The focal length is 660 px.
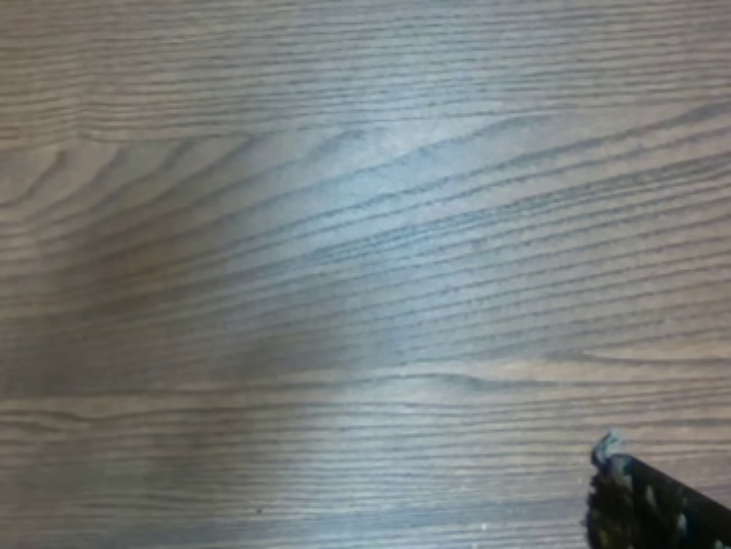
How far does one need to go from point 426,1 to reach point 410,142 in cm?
7.1

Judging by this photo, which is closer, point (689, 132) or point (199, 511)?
point (199, 511)

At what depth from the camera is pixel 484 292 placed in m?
0.340

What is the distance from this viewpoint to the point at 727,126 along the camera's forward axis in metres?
0.352

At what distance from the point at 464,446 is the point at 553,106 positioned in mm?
176

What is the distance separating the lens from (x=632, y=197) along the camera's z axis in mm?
347

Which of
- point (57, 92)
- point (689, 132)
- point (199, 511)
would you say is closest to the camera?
point (57, 92)

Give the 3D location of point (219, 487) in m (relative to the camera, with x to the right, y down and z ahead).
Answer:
(-0.074, 0.107, 0.327)

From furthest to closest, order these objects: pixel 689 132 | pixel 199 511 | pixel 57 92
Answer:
pixel 689 132 > pixel 199 511 > pixel 57 92

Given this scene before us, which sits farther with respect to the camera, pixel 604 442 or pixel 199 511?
pixel 604 442

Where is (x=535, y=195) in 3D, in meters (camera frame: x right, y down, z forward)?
(0.083, -0.040, 0.340)

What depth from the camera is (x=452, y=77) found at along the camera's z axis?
33.2 centimetres

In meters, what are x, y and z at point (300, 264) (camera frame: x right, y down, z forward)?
(-0.033, -0.005, 0.326)

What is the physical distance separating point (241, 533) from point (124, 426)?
80 mm

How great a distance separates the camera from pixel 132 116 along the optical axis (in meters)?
0.311

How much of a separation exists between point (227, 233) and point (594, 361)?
19.5 centimetres

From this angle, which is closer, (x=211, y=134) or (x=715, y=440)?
(x=211, y=134)

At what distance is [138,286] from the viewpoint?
0.316 metres

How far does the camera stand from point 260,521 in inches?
13.04

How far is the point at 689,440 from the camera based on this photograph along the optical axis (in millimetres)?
358

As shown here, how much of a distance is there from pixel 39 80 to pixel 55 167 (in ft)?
0.144

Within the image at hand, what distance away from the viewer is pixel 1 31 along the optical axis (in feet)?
0.985

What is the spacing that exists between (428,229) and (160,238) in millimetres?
133
